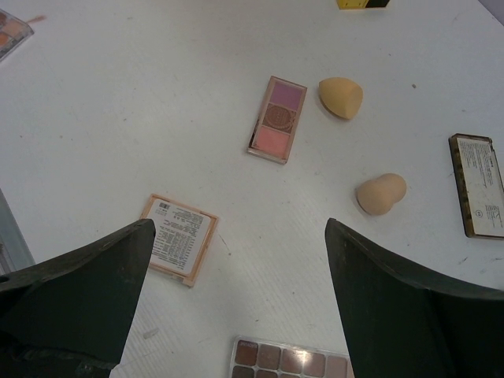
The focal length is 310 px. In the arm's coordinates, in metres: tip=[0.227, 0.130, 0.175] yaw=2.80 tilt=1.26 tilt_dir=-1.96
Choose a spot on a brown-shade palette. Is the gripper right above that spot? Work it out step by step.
Brown-shade palette: pixel (256, 358)
Going straight down, the gripper lands at: (219, 270)
Gap right in the picture ≈ 0.036 m
Gap up in the picture ≈ -0.076 m
Picture right, in the arm's axes = (cos(yaw), sin(yaw)) = (cos(2.80), sin(2.80)) = (-0.942, 0.335)
Picture up, in the arm's axes = (-sin(yaw), cos(yaw)) = (-0.335, -0.942)
Move = gap right × picture right + gap up × picture up = 0.036 × (-0.942, 0.335) + (-0.076) × (-0.335, -0.942) = (-0.008, 0.084) m
New position = tip + move = (0.227, 0.130) + (-0.008, 0.084) = (0.219, 0.214) m
Distance to move = √((-0.008)² + 0.084²) = 0.084 m
Lined up (within 0.02 m)? 0.084 ≥ 0.02, so no
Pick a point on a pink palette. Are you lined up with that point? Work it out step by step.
Pink palette: pixel (272, 139)
Going straight down, the gripper lands at: (219, 270)
Gap right in the picture ≈ 0.051 m
Gap up in the picture ≈ 0.143 m
Picture right, in the arm's axes = (cos(yaw), sin(yaw)) = (cos(2.80), sin(2.80)) = (-0.942, 0.335)
Picture up, in the arm's axes = (-sin(yaw), cos(yaw)) = (-0.335, -0.942)
Move = gap right × picture right + gap up × picture up = 0.051 × (-0.942, 0.335) + 0.143 × (-0.335, -0.942) = (-0.096, -0.118) m
New position = tip + move = (0.227, 0.130) + (-0.096, -0.118) = (0.131, 0.012) m
Distance to move = √((-0.096)² + (-0.118)²) = 0.152 m
Lined up (within 0.02 m)? 0.152 ≥ 0.02, so no
